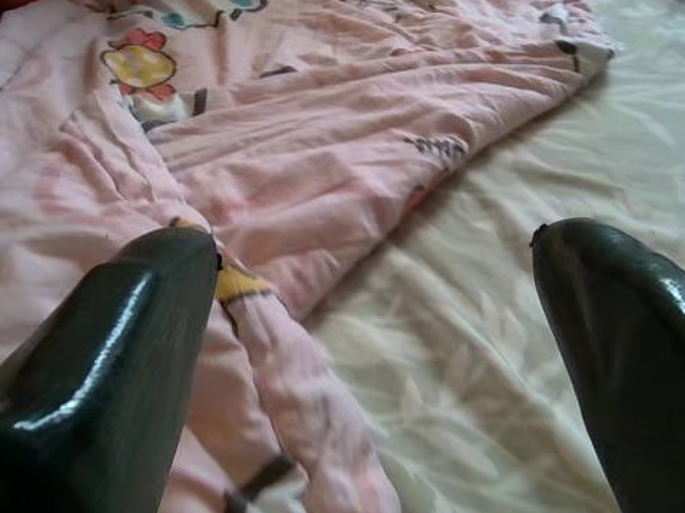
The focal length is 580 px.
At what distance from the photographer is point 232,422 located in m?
0.249

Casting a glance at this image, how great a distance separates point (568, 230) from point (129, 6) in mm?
733

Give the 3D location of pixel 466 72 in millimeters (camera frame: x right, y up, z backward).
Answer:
(118, 176, -538)

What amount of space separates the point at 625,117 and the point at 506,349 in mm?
363

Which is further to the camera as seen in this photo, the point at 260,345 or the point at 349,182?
the point at 349,182

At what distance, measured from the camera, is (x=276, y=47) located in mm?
608

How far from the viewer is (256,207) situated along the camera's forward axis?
0.378 metres

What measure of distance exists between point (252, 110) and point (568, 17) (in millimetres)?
475

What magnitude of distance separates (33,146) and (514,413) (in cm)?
37.5

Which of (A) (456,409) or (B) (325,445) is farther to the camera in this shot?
(A) (456,409)

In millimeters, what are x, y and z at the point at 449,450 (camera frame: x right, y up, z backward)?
(54, -99, -292)

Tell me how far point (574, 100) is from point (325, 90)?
28.0 cm

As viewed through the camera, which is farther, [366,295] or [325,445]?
[366,295]

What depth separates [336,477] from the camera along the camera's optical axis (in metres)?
0.245

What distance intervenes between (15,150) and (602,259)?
434mm

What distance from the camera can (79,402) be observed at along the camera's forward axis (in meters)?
0.058

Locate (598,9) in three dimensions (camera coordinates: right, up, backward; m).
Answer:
(0.374, 0.362, -0.815)

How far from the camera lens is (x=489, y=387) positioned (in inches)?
12.55

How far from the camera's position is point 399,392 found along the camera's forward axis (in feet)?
1.047

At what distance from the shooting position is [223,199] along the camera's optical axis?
382 mm

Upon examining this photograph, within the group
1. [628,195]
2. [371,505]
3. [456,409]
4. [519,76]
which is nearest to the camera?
[371,505]

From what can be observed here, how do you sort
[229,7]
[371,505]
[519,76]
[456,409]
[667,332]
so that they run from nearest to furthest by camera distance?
[667,332] → [371,505] → [456,409] → [519,76] → [229,7]

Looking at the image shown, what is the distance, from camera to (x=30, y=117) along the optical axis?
1.453 ft
